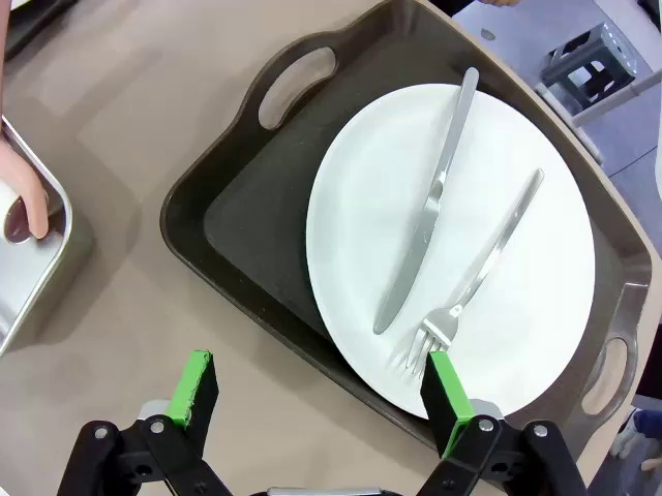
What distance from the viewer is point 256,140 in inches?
9.69

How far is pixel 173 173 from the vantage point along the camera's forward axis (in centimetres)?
23.9

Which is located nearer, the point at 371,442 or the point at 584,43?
the point at 371,442

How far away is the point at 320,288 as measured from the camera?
0.226 m

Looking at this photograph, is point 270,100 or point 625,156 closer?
point 270,100

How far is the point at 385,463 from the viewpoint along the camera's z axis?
0.807 feet

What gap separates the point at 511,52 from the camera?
1363mm

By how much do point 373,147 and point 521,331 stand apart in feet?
0.580

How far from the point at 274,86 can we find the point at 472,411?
0.252m

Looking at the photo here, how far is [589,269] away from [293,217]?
0.258 metres

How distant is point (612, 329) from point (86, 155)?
499 mm

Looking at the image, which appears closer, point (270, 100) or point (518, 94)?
point (270, 100)

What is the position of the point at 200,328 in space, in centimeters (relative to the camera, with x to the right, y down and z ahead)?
(-8.6, 4.8, 23.2)

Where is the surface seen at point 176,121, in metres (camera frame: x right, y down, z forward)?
(-0.112, -0.096, 0.243)

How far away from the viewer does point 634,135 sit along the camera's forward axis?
154.1 cm

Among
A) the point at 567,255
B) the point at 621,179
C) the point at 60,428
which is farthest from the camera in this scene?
the point at 621,179

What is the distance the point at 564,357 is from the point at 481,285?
102 mm

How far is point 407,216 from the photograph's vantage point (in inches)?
9.80

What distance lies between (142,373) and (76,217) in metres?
0.110

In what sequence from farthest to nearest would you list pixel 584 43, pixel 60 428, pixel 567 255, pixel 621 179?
pixel 621 179 → pixel 584 43 → pixel 567 255 → pixel 60 428

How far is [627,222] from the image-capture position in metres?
0.305

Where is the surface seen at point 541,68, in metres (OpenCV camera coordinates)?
(0.963, -0.854, 1.391)

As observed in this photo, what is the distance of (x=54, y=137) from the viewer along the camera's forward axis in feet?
0.728
